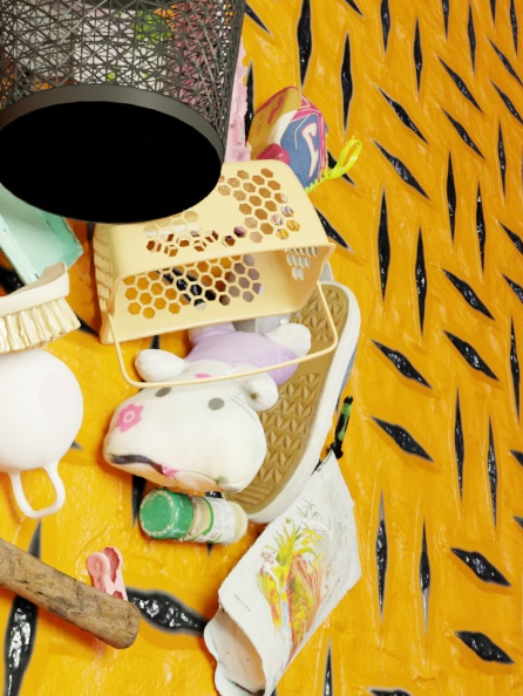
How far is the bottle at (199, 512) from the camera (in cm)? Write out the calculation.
Opposite edges: (139, 510), (247, 527)
Real size across the view ≈ 9.2 cm
Apparent size = sqrt((247 - 139)^2 + (527 - 510)^2) = 109 px
Focal length ≈ 1080 px
Depth = focal length * real size / apparent size = 1080 * 9.2 / 109 = 91.2 cm
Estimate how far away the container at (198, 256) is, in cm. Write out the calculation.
Opposite edges: (92, 246), (334, 246)
Real size across the view ≈ 19.8 cm
Apparent size = 334 - 92 = 242 px
Depth = focal length * real size / apparent size = 1080 * 19.8 / 242 = 88.4 cm
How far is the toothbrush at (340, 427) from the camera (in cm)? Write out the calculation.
Opposite edges: (347, 396), (335, 457)
Real size across the view ≈ 6.2 cm
Apparent size = sqrt((347 - 335)^2 + (457 - 396)^2) = 62 px
Depth = focal length * real size / apparent size = 1080 * 6.2 / 62 = 108.0 cm
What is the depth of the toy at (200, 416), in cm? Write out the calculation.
Opposite edges: (231, 325), (165, 488)
Real size across the view ≈ 14.9 cm
Apparent size = sqrt((231 - 165)^2 + (488 - 325)^2) = 176 px
Depth = focal length * real size / apparent size = 1080 * 14.9 / 176 = 91.4 cm
